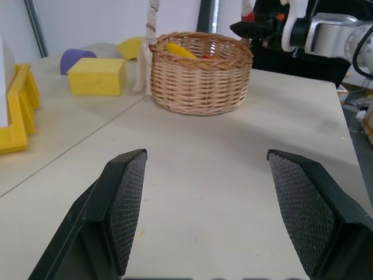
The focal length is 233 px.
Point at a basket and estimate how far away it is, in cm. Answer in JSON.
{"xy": [200, 81], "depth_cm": 39.0}
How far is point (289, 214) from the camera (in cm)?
8.5
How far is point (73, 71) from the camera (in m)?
0.452
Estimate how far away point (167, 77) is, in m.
0.404
